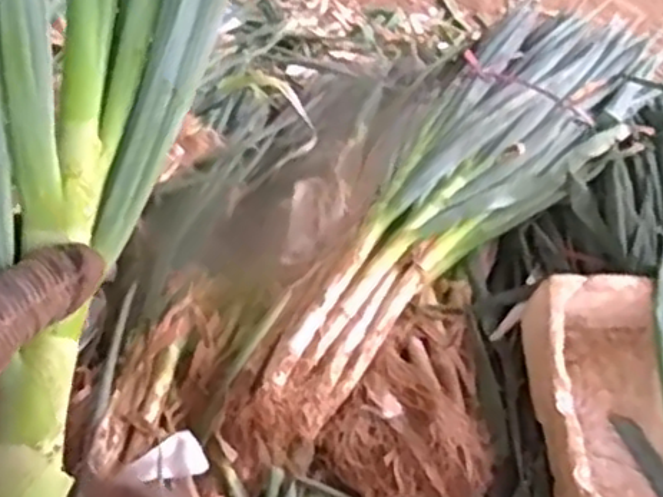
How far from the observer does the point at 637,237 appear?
3.685ft

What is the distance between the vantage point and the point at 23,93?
292mm

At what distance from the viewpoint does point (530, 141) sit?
113.4 centimetres

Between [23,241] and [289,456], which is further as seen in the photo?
[289,456]

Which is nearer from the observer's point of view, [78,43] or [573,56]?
[78,43]

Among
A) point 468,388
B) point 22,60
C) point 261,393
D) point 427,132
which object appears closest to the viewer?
point 22,60

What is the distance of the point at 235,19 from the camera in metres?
1.774

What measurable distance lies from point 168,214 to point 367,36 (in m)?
0.849

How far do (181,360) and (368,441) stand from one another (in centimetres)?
25.0

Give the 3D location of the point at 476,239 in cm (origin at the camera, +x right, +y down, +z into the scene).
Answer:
(18.0, -1.1, 108.0)

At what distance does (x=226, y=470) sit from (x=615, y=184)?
623 mm

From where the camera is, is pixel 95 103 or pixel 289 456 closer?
pixel 95 103

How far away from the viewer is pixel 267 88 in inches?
53.98

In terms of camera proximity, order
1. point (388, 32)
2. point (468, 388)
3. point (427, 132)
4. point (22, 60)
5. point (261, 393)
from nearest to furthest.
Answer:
point (22, 60), point (261, 393), point (468, 388), point (427, 132), point (388, 32)

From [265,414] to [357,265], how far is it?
0.213 meters

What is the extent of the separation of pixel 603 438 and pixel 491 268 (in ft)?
0.902

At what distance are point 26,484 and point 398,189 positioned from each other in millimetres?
812

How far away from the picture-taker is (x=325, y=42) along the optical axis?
1.761m

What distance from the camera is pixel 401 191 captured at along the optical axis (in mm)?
1072

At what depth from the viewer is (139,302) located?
1050mm

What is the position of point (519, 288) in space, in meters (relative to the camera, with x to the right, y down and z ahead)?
(0.234, 0.050, 1.090)

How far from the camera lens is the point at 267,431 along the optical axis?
94.0cm

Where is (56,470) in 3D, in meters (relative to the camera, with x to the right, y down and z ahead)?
(-0.105, 0.085, 0.312)
